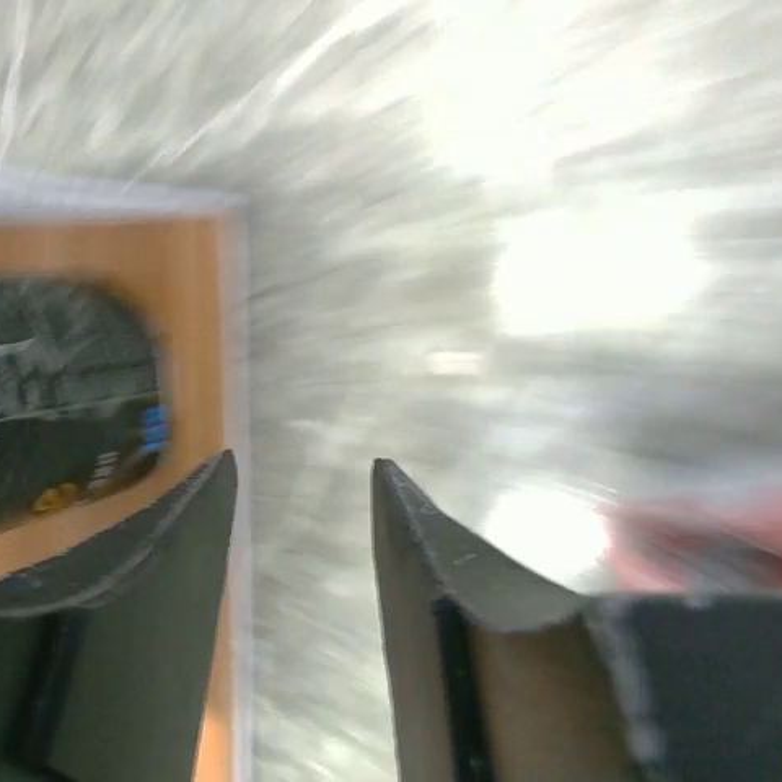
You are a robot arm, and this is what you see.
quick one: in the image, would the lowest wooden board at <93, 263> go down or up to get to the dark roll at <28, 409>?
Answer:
Down
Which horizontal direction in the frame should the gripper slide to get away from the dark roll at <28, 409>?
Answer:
Right
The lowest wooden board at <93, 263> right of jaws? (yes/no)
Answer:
No
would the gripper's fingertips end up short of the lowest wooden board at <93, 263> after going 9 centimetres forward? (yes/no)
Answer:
Yes
